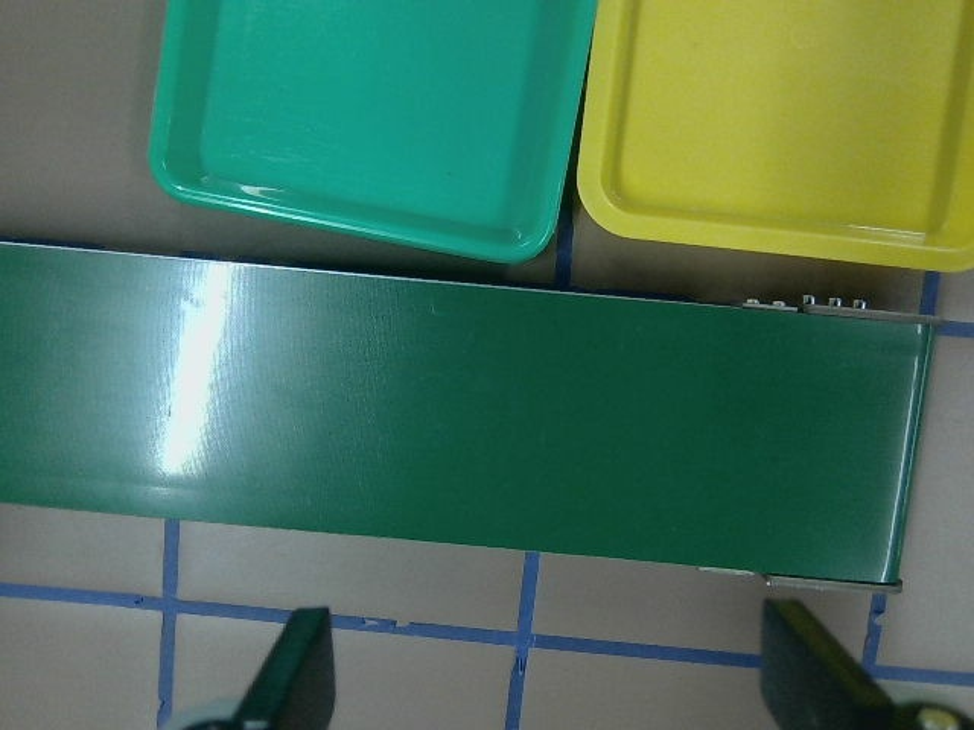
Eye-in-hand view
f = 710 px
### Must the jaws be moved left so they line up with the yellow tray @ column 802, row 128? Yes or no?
no

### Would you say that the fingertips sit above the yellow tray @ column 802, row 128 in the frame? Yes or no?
no

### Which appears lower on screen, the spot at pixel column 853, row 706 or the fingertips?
the spot at pixel column 853, row 706

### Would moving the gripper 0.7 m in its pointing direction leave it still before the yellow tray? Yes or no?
no

